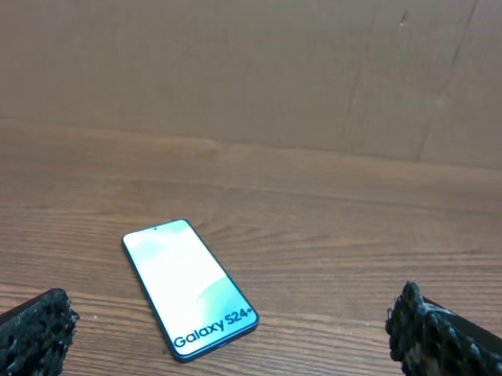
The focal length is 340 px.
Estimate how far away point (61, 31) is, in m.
0.552
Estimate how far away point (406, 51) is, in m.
0.537
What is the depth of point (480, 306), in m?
0.326
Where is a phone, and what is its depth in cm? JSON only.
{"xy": [203, 309], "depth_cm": 28.5}
